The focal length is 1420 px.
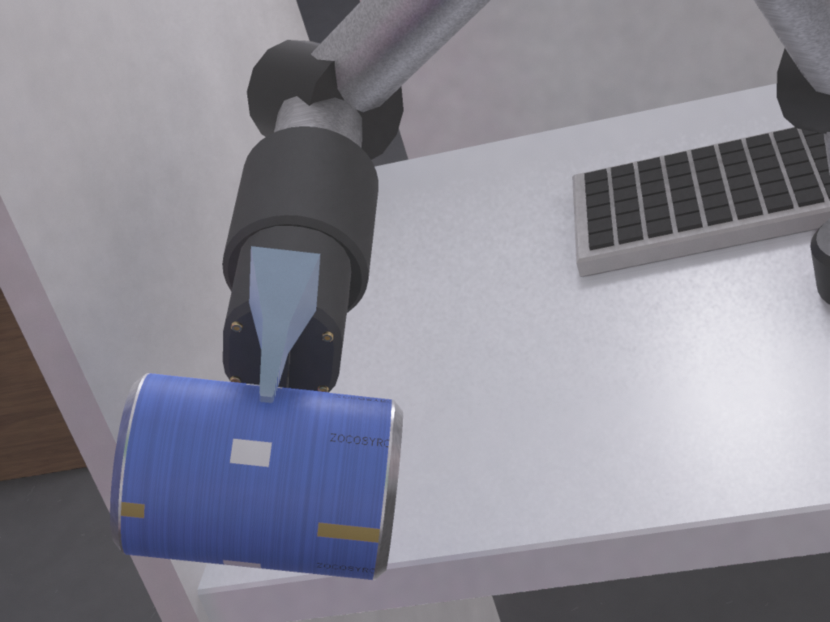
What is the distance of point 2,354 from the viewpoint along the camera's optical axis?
2112 mm

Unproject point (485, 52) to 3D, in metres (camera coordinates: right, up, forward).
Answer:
(0.071, 0.258, 1.413)

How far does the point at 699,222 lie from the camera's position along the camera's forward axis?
0.90 m

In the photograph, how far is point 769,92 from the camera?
3.548ft

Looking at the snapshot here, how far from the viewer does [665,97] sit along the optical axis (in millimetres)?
1416

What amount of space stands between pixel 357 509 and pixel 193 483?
6.4cm

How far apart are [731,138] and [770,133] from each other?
46 mm

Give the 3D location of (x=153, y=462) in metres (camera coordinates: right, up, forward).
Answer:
(-0.100, -0.058, 0.545)

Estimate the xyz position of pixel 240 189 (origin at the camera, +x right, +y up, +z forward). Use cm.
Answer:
(-8.6, 6.0, 69.7)

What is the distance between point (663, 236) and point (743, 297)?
0.08m

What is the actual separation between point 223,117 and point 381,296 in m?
0.16

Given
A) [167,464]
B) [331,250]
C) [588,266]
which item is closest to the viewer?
[167,464]

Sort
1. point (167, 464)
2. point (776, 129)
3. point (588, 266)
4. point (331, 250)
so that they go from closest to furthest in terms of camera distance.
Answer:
point (167, 464) < point (331, 250) < point (588, 266) < point (776, 129)

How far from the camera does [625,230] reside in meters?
0.92

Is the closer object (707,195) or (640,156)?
(707,195)

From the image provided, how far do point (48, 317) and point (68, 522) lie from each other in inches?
59.43

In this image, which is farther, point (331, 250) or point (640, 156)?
point (640, 156)

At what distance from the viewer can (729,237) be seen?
0.89m

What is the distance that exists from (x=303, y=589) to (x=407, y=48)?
0.928ft

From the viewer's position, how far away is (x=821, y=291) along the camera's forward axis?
81.0 centimetres

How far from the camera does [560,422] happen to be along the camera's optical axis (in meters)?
0.79

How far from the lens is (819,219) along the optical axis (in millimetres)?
883

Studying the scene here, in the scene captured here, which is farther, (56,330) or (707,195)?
(707,195)
